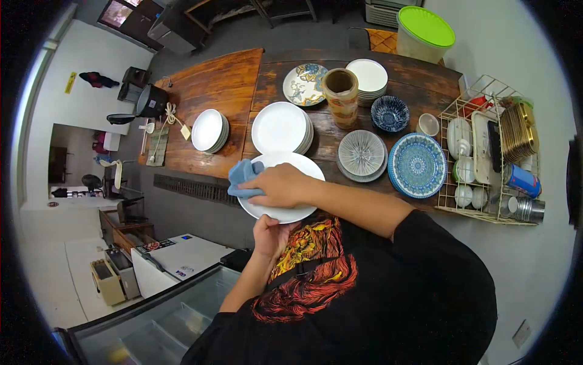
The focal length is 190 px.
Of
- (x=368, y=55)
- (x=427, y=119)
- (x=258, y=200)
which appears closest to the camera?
(x=258, y=200)

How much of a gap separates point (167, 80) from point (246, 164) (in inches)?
55.56

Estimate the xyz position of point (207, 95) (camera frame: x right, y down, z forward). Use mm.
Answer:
(-546, -521, 962)

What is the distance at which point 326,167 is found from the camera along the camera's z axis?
776 millimetres

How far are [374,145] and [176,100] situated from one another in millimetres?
1302

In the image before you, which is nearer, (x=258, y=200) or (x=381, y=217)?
(x=381, y=217)

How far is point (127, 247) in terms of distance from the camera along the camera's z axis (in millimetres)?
1429

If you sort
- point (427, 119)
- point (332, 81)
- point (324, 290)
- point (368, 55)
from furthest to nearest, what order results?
point (368, 55), point (427, 119), point (332, 81), point (324, 290)

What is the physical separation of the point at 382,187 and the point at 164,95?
1546 millimetres

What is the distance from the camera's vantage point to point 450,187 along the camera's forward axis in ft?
2.036

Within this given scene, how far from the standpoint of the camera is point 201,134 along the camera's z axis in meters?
0.831

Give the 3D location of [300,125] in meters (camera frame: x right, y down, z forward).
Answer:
(0.014, -0.201, 0.650)

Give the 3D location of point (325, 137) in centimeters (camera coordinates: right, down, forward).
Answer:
(12.2, -19.1, 78.6)

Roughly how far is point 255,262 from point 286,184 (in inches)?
7.25

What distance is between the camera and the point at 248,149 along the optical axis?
873mm

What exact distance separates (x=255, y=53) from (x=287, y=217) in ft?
3.167

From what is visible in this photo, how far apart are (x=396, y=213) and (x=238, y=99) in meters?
0.906

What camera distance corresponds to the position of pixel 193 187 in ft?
6.120

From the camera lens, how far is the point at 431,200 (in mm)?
609

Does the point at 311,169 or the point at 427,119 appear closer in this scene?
the point at 311,169

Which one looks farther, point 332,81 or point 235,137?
point 235,137

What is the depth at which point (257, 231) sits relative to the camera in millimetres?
369

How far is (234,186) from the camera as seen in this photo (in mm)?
418
